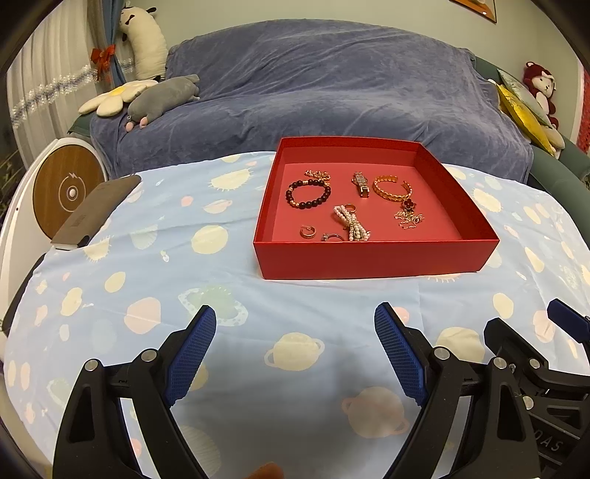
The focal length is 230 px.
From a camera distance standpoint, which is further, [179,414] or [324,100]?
[324,100]

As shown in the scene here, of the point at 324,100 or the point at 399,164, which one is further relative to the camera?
the point at 324,100

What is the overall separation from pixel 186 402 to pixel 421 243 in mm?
226

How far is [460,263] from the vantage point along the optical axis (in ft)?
0.606

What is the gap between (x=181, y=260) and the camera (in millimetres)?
231

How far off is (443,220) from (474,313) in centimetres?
13.6

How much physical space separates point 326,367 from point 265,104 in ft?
2.917

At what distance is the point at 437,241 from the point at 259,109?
80.1cm

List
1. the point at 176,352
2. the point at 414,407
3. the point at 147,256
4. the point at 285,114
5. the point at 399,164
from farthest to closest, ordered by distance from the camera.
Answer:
1. the point at 285,114
2. the point at 399,164
3. the point at 147,256
4. the point at 414,407
5. the point at 176,352

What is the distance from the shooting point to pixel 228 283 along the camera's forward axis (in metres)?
0.209

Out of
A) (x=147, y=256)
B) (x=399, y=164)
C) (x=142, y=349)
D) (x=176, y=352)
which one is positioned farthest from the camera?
(x=399, y=164)

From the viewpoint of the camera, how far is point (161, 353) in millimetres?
69

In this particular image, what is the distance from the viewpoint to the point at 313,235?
0.245 m

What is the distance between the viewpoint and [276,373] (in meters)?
0.150

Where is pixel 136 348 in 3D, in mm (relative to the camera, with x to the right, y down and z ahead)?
(-147, 93, 158)

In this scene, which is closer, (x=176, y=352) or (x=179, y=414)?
(x=176, y=352)

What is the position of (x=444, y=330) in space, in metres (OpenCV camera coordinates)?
(0.129, 0.072, 0.160)

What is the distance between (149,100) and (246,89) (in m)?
0.500

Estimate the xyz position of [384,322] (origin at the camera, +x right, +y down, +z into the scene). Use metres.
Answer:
(0.041, 0.035, 0.097)

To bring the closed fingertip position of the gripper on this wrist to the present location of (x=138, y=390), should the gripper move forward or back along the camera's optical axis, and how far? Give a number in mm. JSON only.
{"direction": "back", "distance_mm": 83}

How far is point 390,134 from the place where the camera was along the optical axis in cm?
70.0

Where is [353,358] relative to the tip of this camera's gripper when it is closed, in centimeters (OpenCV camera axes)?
(4.3, 4.9, 2.5)

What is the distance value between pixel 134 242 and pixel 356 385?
30.6 centimetres

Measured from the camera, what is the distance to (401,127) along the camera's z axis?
683 mm

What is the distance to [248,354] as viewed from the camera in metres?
0.161

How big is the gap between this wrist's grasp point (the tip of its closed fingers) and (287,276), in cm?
7.5

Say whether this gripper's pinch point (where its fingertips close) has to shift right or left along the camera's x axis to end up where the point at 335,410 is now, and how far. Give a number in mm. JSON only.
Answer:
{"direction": "right", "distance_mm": 27}
